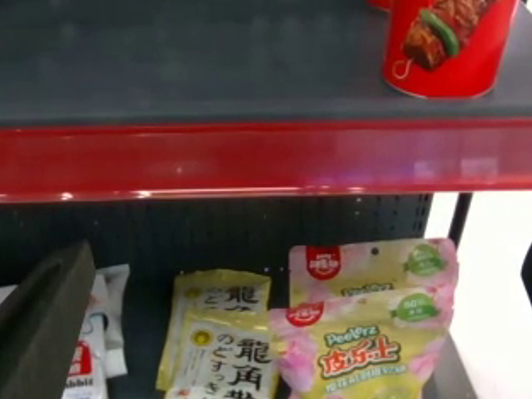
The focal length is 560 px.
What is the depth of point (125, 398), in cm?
67.1
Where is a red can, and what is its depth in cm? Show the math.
Pixel: (456, 7)
Edges: (389, 34), (507, 34)
Span in pixels = 507 - 389 = 118 px
Real span ≈ 5.9 cm
Depth = focal length * real span / span in pixels = 560 * 5.9 / 118 = 28.0 cm
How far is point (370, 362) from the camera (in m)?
0.553
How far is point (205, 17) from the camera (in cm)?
41.4
